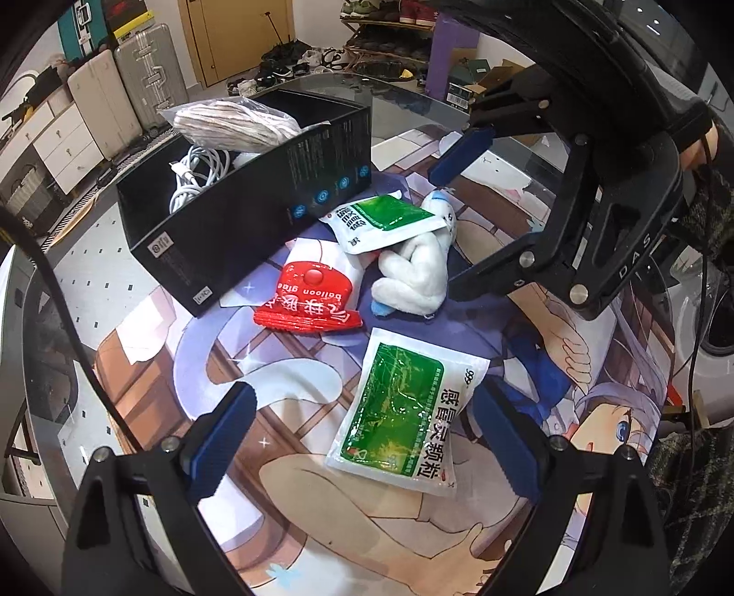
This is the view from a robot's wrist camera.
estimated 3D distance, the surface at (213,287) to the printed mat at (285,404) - 3.5 in
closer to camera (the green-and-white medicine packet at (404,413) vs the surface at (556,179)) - The green-and-white medicine packet at (404,413)
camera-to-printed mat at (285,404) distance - 5.8 in
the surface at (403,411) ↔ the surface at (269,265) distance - 5.1 in
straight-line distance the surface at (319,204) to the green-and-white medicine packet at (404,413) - 6.0 in
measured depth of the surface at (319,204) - 7.7 in
